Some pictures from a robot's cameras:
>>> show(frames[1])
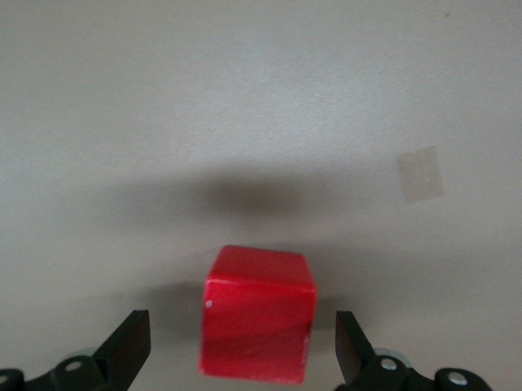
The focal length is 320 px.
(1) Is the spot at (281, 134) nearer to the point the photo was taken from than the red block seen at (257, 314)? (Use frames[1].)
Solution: nope
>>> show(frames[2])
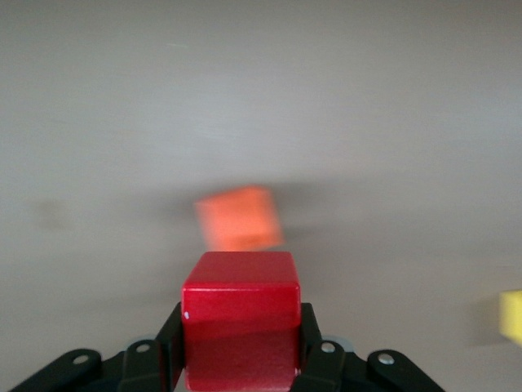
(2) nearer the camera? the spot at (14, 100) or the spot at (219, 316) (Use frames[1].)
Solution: the spot at (219, 316)
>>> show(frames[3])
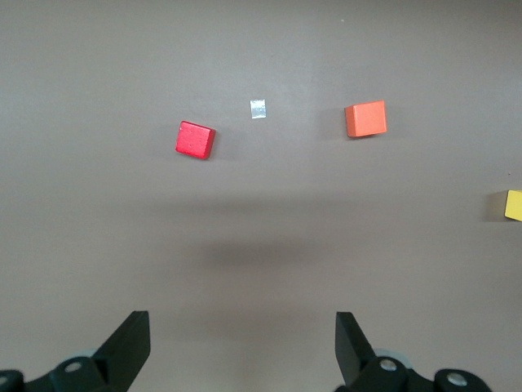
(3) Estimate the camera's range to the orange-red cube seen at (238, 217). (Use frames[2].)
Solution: around 26.5 cm
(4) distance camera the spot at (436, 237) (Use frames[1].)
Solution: around 18.5 cm
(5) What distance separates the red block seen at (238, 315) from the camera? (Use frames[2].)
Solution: around 13.7 cm
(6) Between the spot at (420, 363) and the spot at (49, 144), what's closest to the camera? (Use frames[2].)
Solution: the spot at (49, 144)
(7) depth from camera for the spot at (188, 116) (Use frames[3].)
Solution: around 53.7 cm
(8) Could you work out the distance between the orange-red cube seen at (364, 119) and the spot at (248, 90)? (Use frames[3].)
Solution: around 19.8 cm
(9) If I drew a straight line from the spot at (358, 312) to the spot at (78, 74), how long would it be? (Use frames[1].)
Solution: around 21.3 cm
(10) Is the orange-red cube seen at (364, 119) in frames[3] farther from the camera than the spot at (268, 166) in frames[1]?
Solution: yep
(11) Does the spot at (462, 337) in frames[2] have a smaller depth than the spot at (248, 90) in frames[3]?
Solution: yep
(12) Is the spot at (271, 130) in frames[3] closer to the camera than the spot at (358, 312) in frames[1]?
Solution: nope
